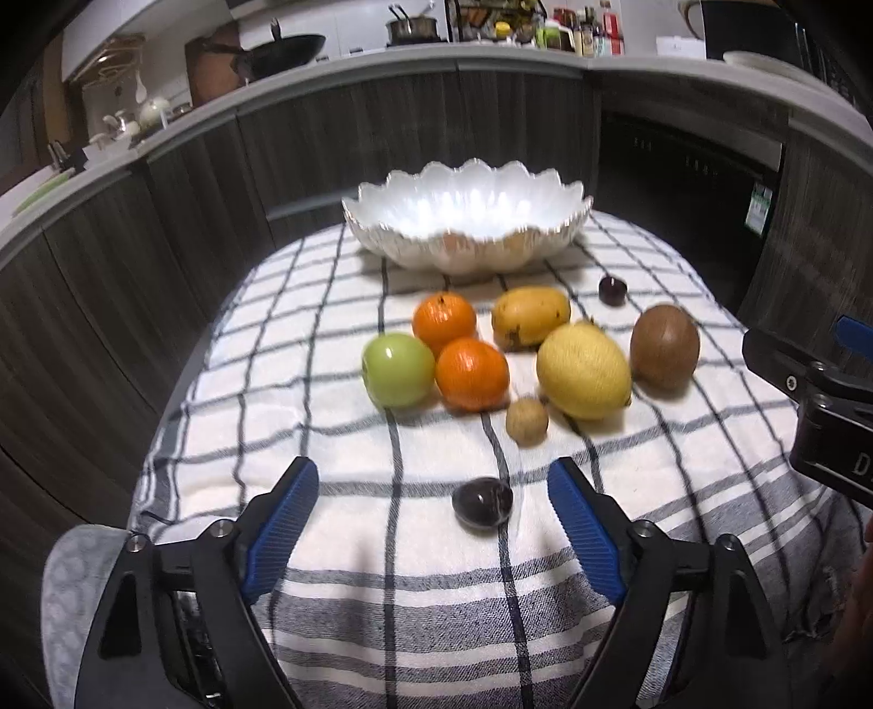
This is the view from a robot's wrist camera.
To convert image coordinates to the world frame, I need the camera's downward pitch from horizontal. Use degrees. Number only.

43

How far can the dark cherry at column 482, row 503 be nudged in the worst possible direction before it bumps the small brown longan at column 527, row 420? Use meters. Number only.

0.035

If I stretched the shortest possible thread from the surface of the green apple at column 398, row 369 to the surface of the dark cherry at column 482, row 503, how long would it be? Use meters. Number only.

0.062

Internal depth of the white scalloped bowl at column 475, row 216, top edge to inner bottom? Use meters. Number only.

0.063

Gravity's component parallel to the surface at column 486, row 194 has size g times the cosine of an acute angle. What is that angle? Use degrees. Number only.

44

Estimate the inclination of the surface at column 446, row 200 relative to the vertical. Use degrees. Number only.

49

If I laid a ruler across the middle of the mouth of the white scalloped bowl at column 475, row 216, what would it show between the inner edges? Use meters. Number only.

0.274

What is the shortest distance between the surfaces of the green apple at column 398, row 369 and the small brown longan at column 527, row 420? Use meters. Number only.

0.047

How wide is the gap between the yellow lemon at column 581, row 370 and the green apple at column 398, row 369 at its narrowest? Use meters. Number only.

0.062

